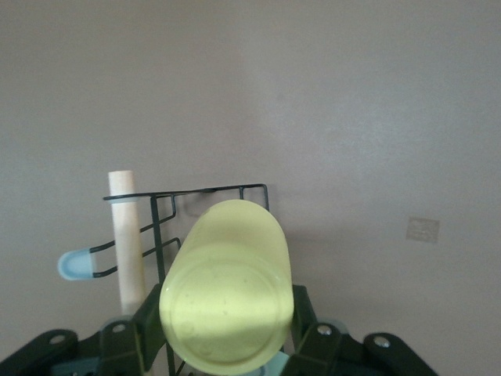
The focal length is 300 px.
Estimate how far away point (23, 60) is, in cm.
37.3
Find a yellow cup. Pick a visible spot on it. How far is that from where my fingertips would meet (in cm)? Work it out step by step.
Where the fingertips would meet: pixel (232, 299), depth ~ 16.4 cm
Yellow cup: pixel (227, 291), depth ~ 12.4 cm
Forward = object depth - fingertip depth = 12.4 - 16.4 = -4.0 cm
Right of the fingertips ~ 0.1 cm
Down from the fingertips ~ -1.8 cm
Distance = sqrt(forward**2 + right**2 + down**2) = sqrt((-4.0)**2 + 0.1**2 + (-1.8)**2) = 4.4 cm
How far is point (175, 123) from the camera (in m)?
0.34
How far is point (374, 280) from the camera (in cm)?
31.3
